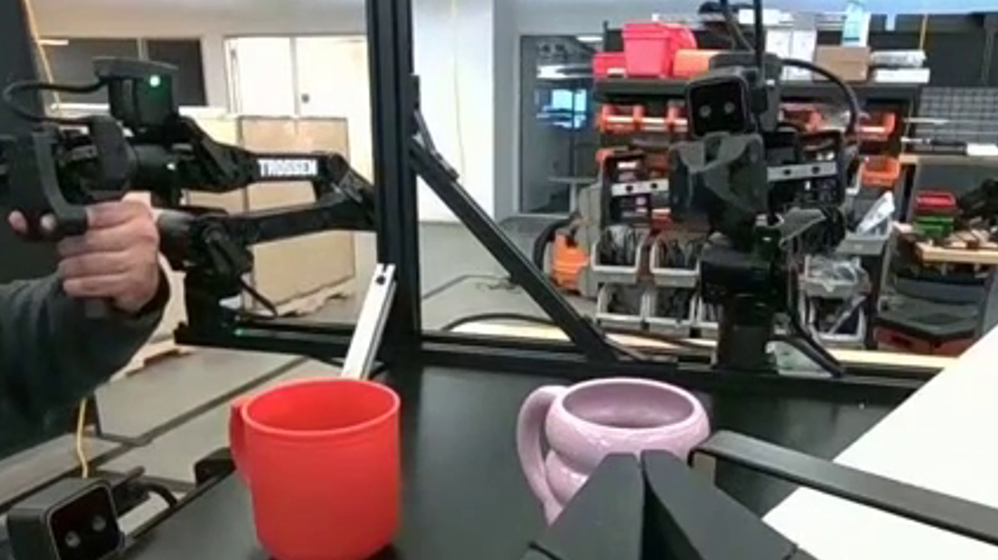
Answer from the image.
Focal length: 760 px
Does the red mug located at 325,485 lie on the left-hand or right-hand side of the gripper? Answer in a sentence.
Horizontally, the red mug located at 325,485 is offset from the gripper to the left.
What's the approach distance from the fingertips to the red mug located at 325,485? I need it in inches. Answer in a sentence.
The remaining forward travel before the fingers are even with the red mug located at 325,485 is 10.2 inches.
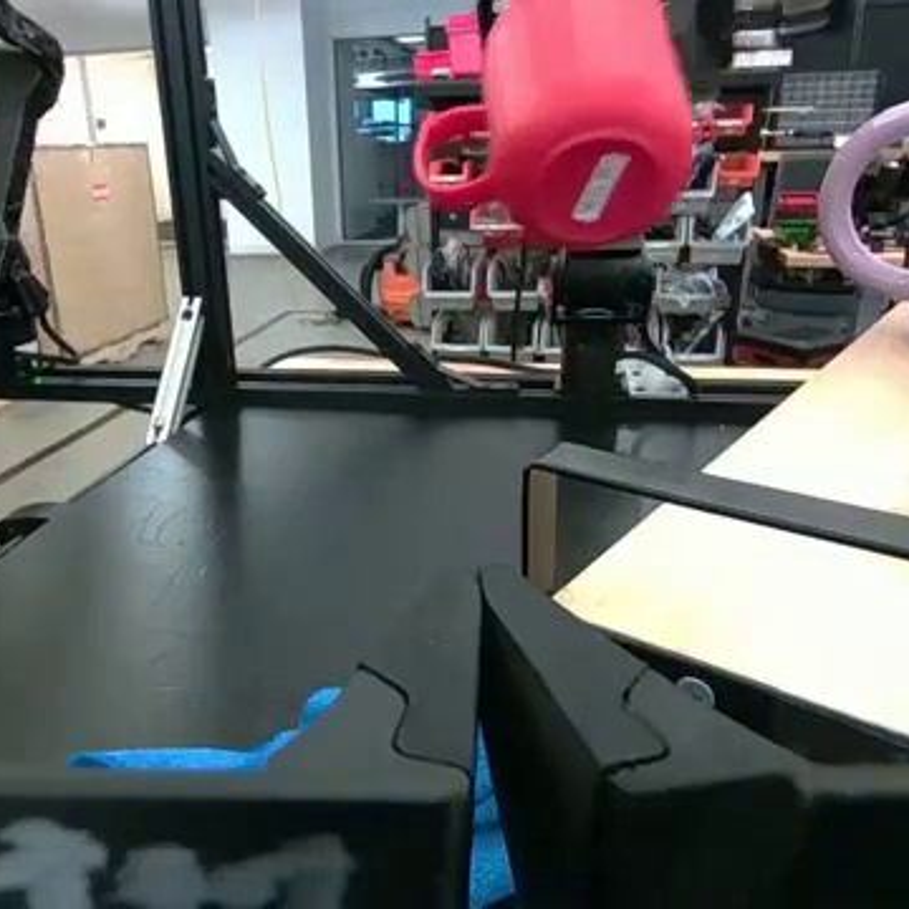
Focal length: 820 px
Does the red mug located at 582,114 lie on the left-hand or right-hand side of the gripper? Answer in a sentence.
Horizontally, the red mug located at 582,114 is offset from the gripper to the right.
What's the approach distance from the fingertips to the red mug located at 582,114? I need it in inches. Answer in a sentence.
The remaining forward travel before the fingers are even with the red mug located at 582,114 is 10.1 inches.
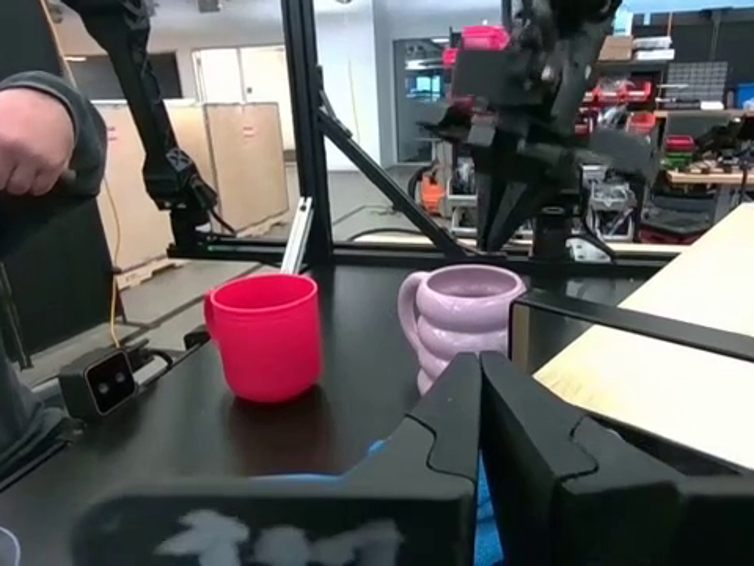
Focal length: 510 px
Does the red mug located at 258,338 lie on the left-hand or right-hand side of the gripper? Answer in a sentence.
Horizontally, the red mug located at 258,338 is offset from the gripper to the left.
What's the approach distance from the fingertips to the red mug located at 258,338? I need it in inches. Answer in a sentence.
The remaining forward travel before the fingers are even with the red mug located at 258,338 is 10.4 inches.
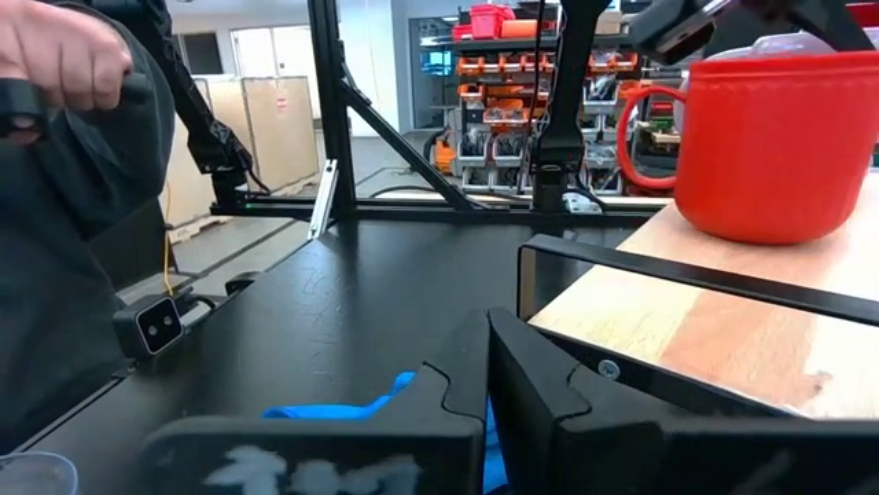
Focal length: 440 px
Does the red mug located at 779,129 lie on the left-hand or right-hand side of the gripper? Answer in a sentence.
Horizontally, the red mug located at 779,129 is offset from the gripper to the right.
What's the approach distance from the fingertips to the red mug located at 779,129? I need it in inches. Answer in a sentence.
The remaining forward travel before the fingers are even with the red mug located at 779,129 is 4.9 inches.
